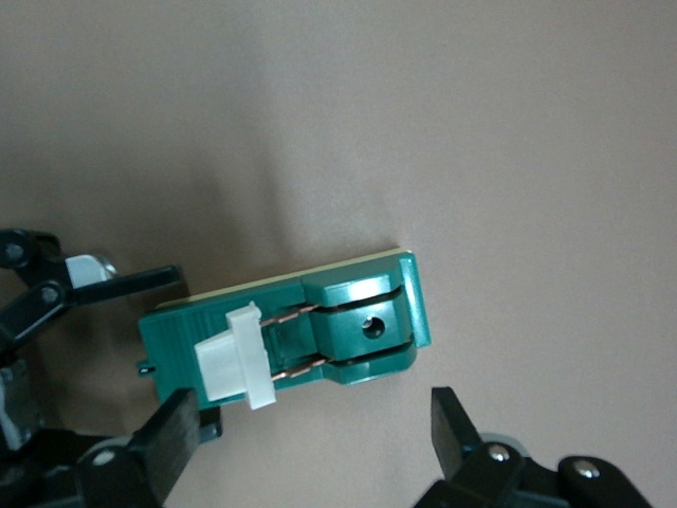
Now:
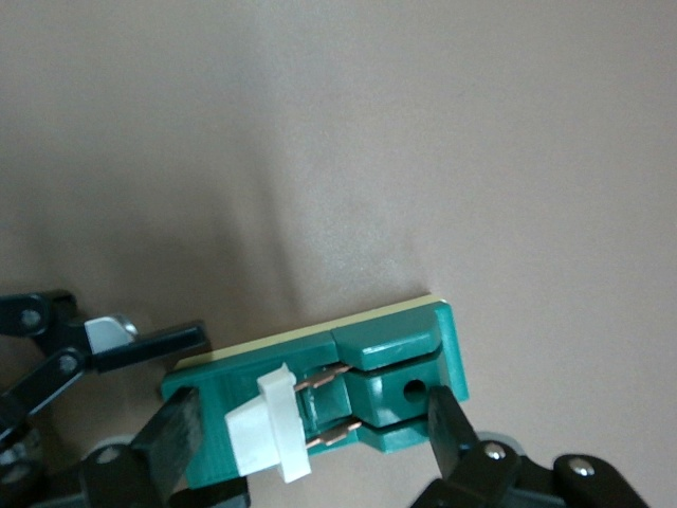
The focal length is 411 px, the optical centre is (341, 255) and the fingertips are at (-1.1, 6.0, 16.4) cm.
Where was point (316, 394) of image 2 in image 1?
[282, 331]
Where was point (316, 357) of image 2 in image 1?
[283, 296]
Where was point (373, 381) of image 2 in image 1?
[335, 317]
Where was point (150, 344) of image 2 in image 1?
[127, 281]
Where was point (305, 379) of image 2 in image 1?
[271, 316]
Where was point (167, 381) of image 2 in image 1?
[144, 317]
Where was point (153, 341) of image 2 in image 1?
[130, 278]
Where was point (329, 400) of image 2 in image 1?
[295, 338]
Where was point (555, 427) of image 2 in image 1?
[519, 377]
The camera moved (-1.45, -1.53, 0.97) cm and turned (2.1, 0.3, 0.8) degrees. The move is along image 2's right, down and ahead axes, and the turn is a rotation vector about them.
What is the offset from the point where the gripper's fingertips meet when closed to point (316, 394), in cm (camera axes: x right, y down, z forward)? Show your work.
Same point in image 1: (282, 331)
Lens distortion: small
Without the rotation = (282, 331) rotated by (-2.1, -0.3, -0.8) degrees = (281, 348)
Parallax in y = 348 − 394 = -46 px
Pixels from centre = 348 − 255 = 93 px
Depth = (focal length × move down − pixels from centre × move ahead) ÷ parallax = (411 × (-1.53) − 93 × 0.97) ÷ (-46) = (-628.83 − 90.21) ÷ (-46) = -719.04 ÷ (-46) = 15.6 cm
Right of the camera = (x − centre x) × depth ÷ focal length = (316 − 341) × 15.6 ÷ 411 = -0.9 cm
Down from the camera = (y − centre y) × depth ÷ focal length = (394 − 255) × 15.6 ÷ 411 = 5.3 cm
Offset = (right, down, depth) − fingertips = (-0.9, 5.3, 15.6) − (-1.1, 6.0, 16.4) = (0.2, -0.7, -0.8) cm
Between the fingers? yes
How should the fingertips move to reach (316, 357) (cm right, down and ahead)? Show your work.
Same point in image 1: (283, 296)
Lens distortion: small
Without the rotation = (283, 296) rotated by (-2.1, -0.3, -0.8) degrees = (281, 312)
Parallax in y = 312 − 357 = -45 px
Pixels from centre = 312 − 255 = 57 px
Depth = (focal length × move down − pixels from centre × move ahead) ÷ parallax = (411 × (-1.53) − 57 × 0.97) ÷ (-45) = (-628.83 − 55.29) ÷ (-45) = -684.12 ÷ (-45) = 15.2 cm
Right of the camera = (x − centre x) × depth ÷ focal length = (316 − 341) × 15.2 ÷ 411 = -0.9 cm
Down from the camera = (y − centre y) × depth ÷ focal length = (357 − 255) × 15.2 ÷ 411 = 3.8 cm
Offset = (right, down, depth) − fingertips = (-0.9, 3.8, 15.2) − (-1.1, 6.0, 16.4) = (0.2, -2.2, -1.2) cm
Between the fingers? no
